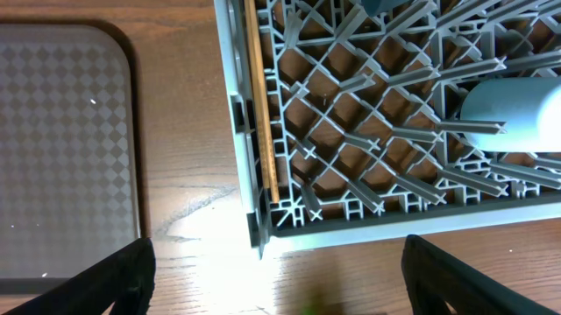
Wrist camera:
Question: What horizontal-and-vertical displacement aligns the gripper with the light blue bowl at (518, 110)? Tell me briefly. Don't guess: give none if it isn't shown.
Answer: 19.9cm to the right and 0.8cm up in the gripper's frame.

